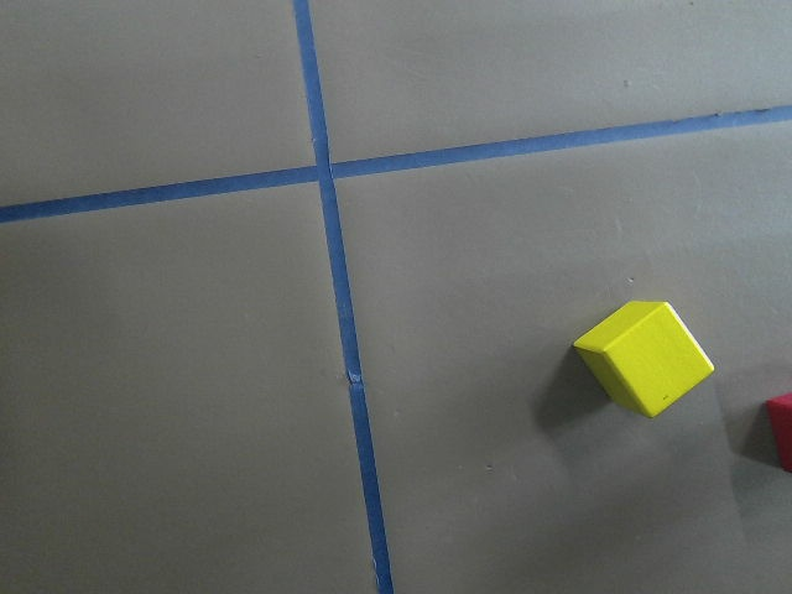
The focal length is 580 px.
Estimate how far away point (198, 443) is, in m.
0.36
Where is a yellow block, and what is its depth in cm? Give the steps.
Position in the image: (641, 352)
Endpoints: (613, 314), (676, 400)
Size in the image = √((676 − 613)² + (400 − 314)²) = 107 px
True size ≈ 6.4 cm
Distance = focal length × true size ÷ size in the image = 580 × 6.4 ÷ 107 = 34.7 cm
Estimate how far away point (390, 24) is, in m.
0.37
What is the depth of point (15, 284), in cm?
34.9
